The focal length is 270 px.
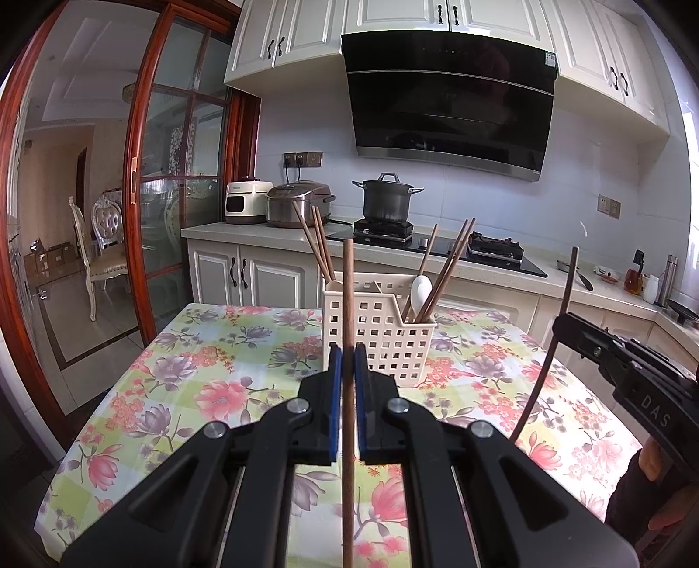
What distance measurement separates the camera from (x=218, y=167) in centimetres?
145.2

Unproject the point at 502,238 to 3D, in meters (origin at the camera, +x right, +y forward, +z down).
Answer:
(0.779, 1.189, -0.247)

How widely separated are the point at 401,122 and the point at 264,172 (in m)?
0.93

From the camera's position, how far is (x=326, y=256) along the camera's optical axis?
1.235ft

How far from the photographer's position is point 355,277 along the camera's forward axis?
0.39m

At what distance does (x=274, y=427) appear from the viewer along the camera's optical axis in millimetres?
65

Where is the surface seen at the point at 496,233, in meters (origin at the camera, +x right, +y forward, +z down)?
(0.742, 1.193, -0.272)

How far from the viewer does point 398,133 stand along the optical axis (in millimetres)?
1085

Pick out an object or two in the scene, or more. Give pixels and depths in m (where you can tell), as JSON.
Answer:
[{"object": "brown chopstick", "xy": [348, 332]}, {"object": "dark pot", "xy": [387, 202], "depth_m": 1.001}, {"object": "white spoon", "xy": [420, 290], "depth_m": 0.368}, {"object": "white slotted basket", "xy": [380, 338], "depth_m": 0.335}]

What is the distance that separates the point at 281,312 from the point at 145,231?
3.493ft

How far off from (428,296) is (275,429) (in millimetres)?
320

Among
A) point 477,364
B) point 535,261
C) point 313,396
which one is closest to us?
point 313,396

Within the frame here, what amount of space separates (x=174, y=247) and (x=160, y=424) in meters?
1.35

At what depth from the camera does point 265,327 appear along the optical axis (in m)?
0.51

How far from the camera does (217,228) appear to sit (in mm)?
1175

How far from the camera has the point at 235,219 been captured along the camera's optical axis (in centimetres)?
126.7

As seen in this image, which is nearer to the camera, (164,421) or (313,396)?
(313,396)

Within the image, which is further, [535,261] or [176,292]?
[176,292]
